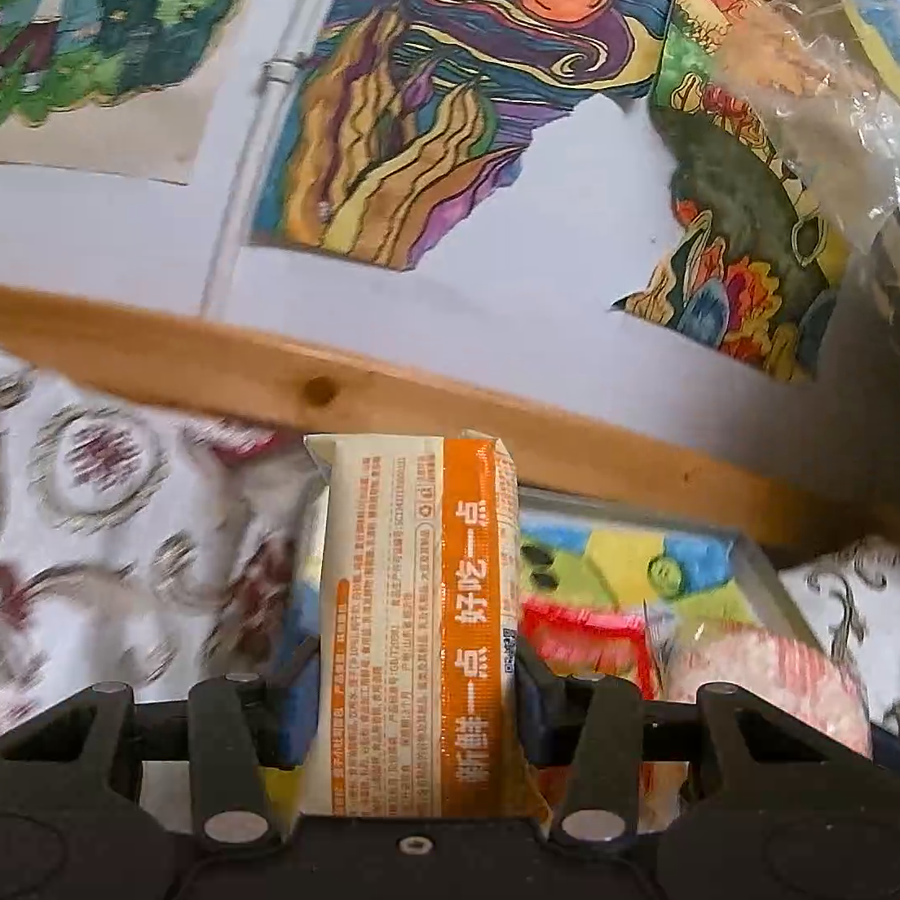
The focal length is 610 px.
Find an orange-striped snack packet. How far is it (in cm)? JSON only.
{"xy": [420, 544], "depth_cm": 14.0}
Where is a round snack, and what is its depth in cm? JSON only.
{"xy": [787, 673], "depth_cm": 16.6}
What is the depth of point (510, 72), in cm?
37.9
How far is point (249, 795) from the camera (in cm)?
6.5
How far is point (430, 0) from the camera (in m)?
0.347
